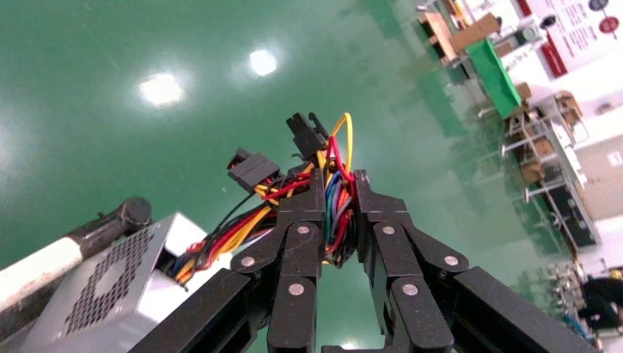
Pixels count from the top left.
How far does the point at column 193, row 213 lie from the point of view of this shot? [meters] Approximately 1.491 m.
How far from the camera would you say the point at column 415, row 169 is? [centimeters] Approximately 322.7 cm.
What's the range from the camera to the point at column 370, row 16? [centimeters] Approximately 363.8 cm.
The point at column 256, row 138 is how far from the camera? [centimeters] Approximately 190.5 cm.
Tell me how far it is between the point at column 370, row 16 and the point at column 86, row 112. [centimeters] Approximately 300.8 cm.
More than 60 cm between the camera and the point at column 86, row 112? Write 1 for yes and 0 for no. 1
